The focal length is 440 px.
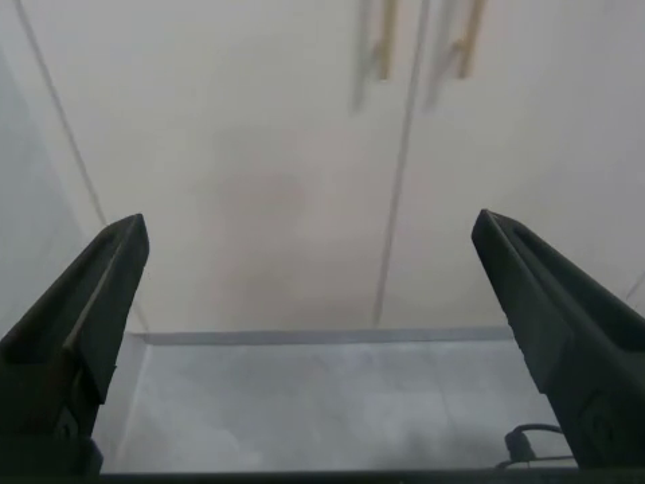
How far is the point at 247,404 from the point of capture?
0.764 m

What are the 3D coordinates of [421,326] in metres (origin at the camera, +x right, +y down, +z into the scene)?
(0.166, 0.145, 0.767)

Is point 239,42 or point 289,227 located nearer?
point 239,42

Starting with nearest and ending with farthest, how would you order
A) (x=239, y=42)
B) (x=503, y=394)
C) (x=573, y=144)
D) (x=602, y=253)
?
1. (x=239, y=42)
2. (x=573, y=144)
3. (x=602, y=253)
4. (x=503, y=394)

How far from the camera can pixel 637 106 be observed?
52.8 centimetres

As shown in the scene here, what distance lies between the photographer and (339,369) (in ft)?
2.705

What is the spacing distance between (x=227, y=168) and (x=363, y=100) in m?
0.179

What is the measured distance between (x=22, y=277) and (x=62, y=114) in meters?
0.192

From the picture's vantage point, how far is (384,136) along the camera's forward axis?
52.0 centimetres

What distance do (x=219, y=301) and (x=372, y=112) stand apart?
0.379 m

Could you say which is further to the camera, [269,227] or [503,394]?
[503,394]

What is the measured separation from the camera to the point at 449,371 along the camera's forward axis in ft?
2.734

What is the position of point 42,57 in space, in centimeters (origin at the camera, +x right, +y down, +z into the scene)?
(-29.2, -19.3, 42.8)

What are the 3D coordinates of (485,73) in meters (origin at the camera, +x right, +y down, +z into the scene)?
(0.171, -0.179, 0.483)

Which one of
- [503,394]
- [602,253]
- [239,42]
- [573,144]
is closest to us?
[239,42]

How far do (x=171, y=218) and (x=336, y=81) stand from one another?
27.9 centimetres

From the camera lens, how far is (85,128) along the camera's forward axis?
48.1 centimetres

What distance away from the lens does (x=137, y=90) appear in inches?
18.02

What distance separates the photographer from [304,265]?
64.9cm

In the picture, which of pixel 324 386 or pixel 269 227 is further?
pixel 324 386

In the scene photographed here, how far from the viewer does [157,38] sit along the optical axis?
42.6 cm

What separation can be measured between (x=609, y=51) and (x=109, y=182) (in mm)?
580

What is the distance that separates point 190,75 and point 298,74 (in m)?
0.115
